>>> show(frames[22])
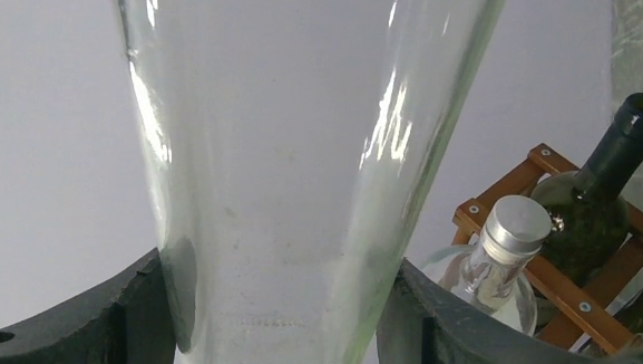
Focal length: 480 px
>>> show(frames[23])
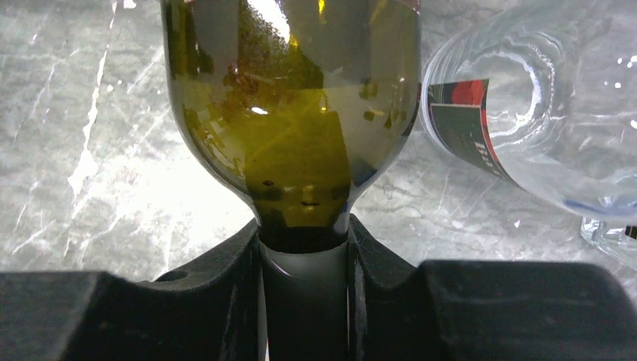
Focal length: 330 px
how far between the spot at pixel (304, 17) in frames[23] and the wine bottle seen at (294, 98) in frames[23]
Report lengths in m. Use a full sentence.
The distance separating the spot at pixel (304, 17) in frames[23] and the wine bottle seen at (294, 98) in frames[23] is roughly 0.017 m.

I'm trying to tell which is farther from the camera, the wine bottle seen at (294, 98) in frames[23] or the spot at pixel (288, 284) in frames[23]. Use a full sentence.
Of the wine bottle seen at (294, 98) in frames[23] and the spot at pixel (288, 284) in frames[23], the camera is farther from the spot at pixel (288, 284) in frames[23].

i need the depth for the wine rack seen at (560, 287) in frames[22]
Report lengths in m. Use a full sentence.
The wine rack seen at (560, 287) in frames[22] lies at roughly 0.347 m from the camera.

